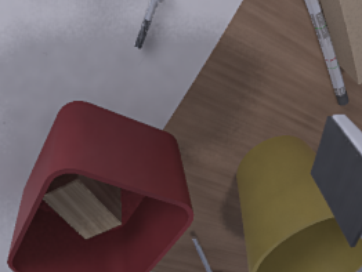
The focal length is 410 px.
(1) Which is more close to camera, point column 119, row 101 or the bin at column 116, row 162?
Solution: the bin at column 116, row 162
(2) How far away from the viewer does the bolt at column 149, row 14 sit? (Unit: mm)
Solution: 230 mm
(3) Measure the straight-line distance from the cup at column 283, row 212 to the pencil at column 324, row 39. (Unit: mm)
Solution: 113 mm
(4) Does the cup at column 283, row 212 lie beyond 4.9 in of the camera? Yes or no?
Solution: yes
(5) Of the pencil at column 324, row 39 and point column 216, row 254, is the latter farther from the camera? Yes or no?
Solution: yes
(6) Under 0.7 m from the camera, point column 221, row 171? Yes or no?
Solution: yes
